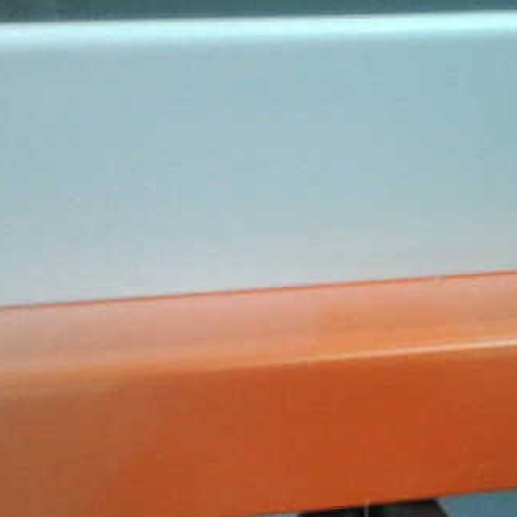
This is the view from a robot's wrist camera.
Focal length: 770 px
Centering the claw on the orange bar near (x=48, y=421) means moving it 3.8 cm left and 2.8 cm up.
In camera coordinates, the orange bar near (x=48, y=421) has a depth of 9.0 cm.
